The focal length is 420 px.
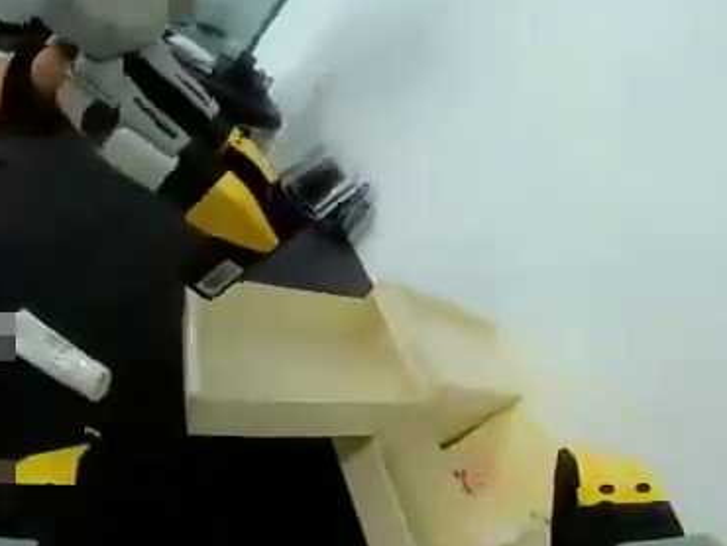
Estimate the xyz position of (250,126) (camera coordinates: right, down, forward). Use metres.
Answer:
(-0.403, -0.530, 1.400)

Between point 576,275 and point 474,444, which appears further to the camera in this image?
point 576,275

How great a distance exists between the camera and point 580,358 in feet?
1.424

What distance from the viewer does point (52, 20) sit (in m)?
0.112

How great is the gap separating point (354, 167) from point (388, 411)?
70.4cm

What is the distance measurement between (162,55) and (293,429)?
276 mm

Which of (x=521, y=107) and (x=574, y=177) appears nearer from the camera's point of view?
(x=574, y=177)

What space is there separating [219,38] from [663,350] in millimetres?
2656

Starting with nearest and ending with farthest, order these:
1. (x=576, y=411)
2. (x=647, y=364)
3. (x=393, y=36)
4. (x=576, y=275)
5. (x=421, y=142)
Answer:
(x=647, y=364) → (x=576, y=411) → (x=576, y=275) → (x=421, y=142) → (x=393, y=36)

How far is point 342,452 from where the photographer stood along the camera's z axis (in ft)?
1.273

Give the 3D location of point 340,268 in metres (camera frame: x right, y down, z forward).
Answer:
(-0.040, -0.009, 0.745)

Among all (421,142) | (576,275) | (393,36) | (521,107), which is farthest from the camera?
(393,36)

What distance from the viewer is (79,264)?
0.352m

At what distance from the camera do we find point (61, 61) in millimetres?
124

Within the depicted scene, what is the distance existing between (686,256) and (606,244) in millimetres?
109

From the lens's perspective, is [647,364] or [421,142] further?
[421,142]

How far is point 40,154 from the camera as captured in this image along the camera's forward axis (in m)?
0.418

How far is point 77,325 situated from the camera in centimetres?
30.3

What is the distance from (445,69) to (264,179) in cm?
71.0

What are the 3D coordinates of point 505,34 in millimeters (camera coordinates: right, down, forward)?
(280, -451, 668)

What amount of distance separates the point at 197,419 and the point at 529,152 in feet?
1.819

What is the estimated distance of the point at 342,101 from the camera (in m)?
1.097

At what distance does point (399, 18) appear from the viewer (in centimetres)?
99.9
